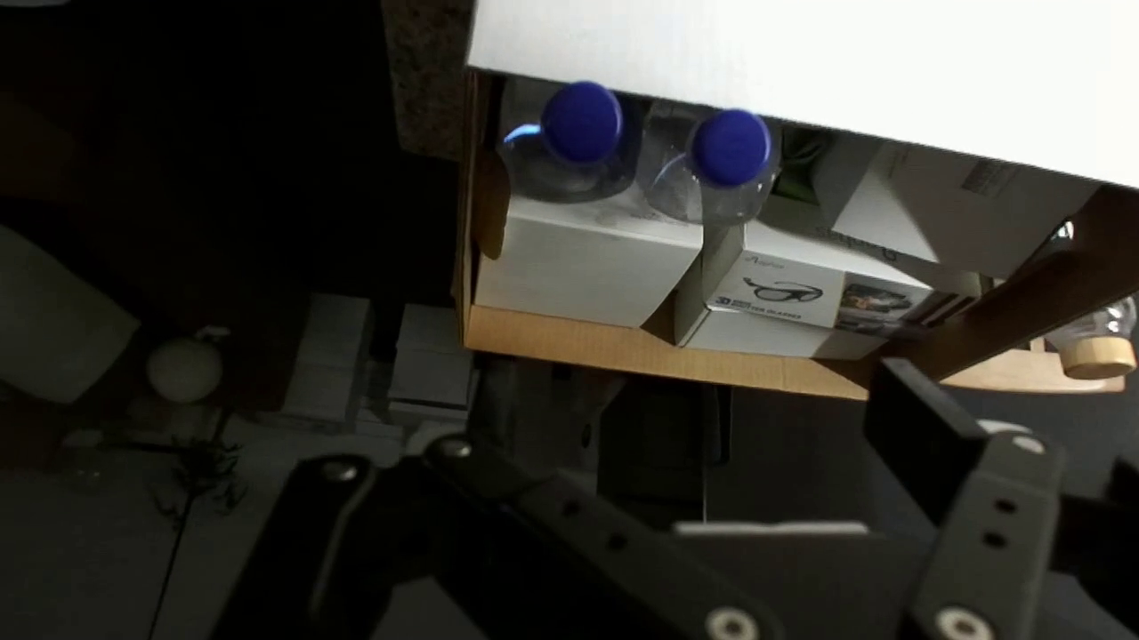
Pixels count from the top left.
Query: If this photo were placed immediately to the right of another photo, would the tan cap at (x=1097, y=358) be closer to the join than to this photo's outer edge?
Result: no
Query: In a depth image where larger numbers mean farther from the camera, which would have the larger value, the blue cap at (x=583, y=118) or the tan cap at (x=1097, y=358)?
Result: the tan cap
Query: If you extend the line from the tan cap at (x=1097, y=358) through the blue cap at (x=583, y=118) beyond the blue cap at (x=583, y=118), does it keep heading right or left horizontally?
Result: left
Query: Under the convention that brightness falls off with distance from the lens in a depth image, which object shows up more brightly, the blue cap at (x=583, y=118) or the tan cap at (x=1097, y=358)?
Result: the blue cap
